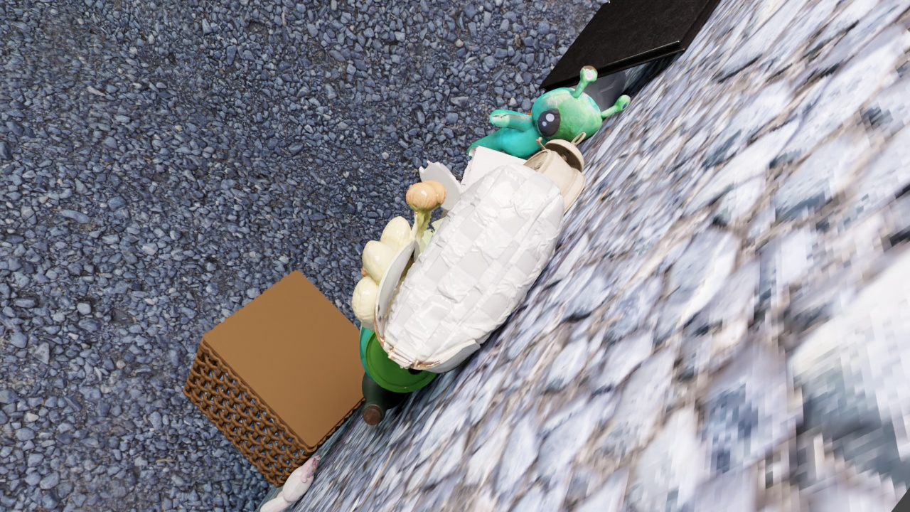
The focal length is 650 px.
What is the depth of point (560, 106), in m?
0.72
